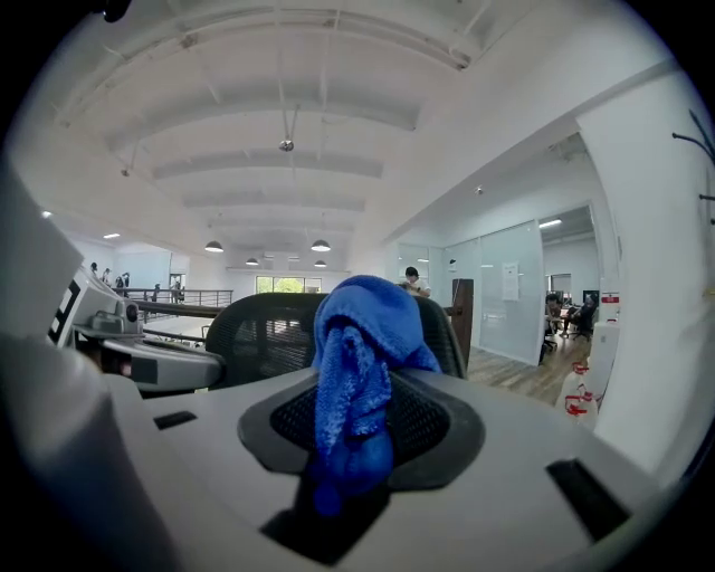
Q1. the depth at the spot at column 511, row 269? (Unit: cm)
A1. Roughly 244.5 cm

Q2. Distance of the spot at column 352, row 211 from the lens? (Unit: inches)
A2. Roughly 179.2 in

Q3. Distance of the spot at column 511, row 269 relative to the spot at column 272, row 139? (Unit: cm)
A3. Roughly 485.5 cm

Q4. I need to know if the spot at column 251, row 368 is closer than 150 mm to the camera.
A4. No

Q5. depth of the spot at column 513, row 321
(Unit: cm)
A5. Roughly 236.4 cm

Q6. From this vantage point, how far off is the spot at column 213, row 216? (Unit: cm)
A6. Roughly 400.8 cm

